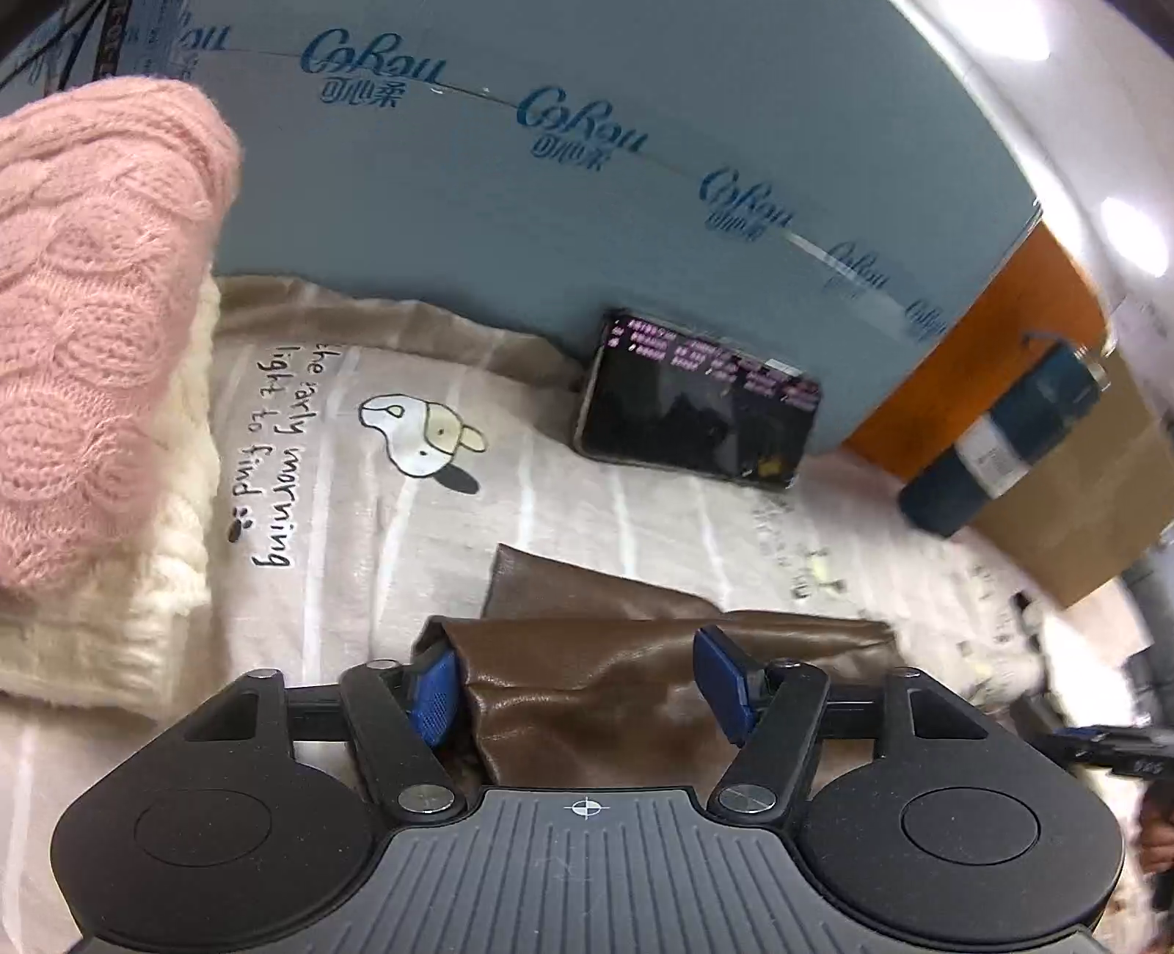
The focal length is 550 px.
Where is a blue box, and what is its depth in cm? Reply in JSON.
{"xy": [514, 205], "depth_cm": 20.6}
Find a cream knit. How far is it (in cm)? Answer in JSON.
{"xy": [147, 588], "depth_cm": 9.8}
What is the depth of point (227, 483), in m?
0.156
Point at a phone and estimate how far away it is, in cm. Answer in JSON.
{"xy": [698, 403], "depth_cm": 29.0}
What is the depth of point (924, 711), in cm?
7.8
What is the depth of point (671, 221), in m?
0.227
